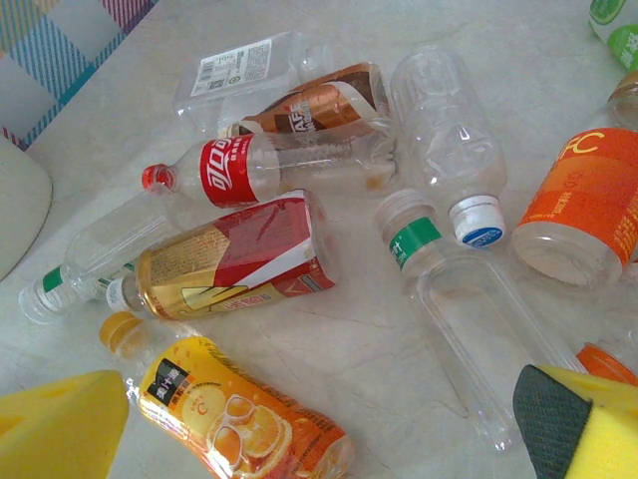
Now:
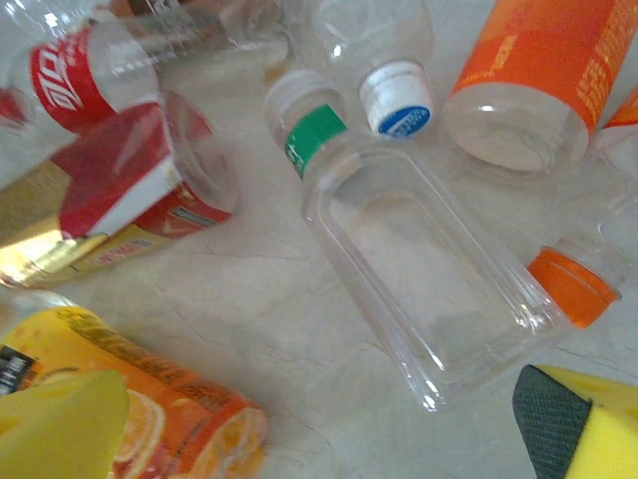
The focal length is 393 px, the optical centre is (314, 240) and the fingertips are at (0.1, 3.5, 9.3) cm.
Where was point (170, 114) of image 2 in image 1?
[309, 207]
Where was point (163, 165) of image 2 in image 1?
[305, 243]
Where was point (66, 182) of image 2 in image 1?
[225, 244]
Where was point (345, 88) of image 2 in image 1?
[437, 205]
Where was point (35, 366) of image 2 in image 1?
[188, 378]
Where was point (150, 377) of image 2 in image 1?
[275, 399]
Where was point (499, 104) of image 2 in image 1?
[556, 237]
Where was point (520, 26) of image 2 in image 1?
[574, 187]
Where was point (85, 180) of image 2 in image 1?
[241, 244]
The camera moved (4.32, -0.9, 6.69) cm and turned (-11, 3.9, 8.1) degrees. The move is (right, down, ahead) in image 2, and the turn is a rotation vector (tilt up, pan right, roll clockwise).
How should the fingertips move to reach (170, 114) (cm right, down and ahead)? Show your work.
Match in image 1: (309, 207)
Lens distortion: small
Corrected for the turn = (309, 207) rotated by (11, -3.9, -8.1) degrees = (271, 132)
Parallax in x = 271 - 170 = 101 px
Pixels from centre = 271 - 314 = -43 px
Depth = (focal length × move right - pixels from centre × move ahead) / parallax = (393 × 4.32 - (-43) × 6.69) / 101 = (1697.76 - (-287.67)) / 101 = 1985.43 / 101 = 19.7 cm
Right of the camera = (x - centre x) × depth / focal length = (170 - 314) × 19.7 / 393 = -7.2 cm
Down from the camera = (y - centre y) × depth / focal length = (114 - 240) × 19.7 / 393 = -6.3 cm
Offset = (right, down, depth) - fingertips = (-7.2, -6.3, 19.7) - (0.1, 3.5, 9.3) = (-7.3, -9.8, 10.4) cm
Is that point where the fingertips would close? no
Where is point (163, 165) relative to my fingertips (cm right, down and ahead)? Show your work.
Match in image 1: (305, 243)
Lens distortion: small
Corrected for the turn = (305, 243) rotated by (11, -3.9, -8.1) degrees = (273, 170)
Parallax in x = 273 - 163 = 110 px
Pixels from centre = 273 - 314 = -41 px
Depth = (focal length × move right - pixels from centre × move ahead) / parallax = (393 × 4.32 - (-41) × 6.69) / 110 = (1697.76 - (-274.29)) / 110 = 1972.05 / 110 = 17.9 cm
Right of the camera = (x - centre x) × depth / focal length = (163 - 314) × 17.9 / 393 = -6.9 cm
Down from the camera = (y - centre y) × depth / focal length = (165 - 240) × 17.9 / 393 = -3.4 cm
Offset = (right, down, depth) - fingertips = (-6.9, -3.4, 17.9) - (0.1, 3.5, 9.3) = (-7.0, -6.9, 8.6) cm
Is that point where the fingertips would close? no
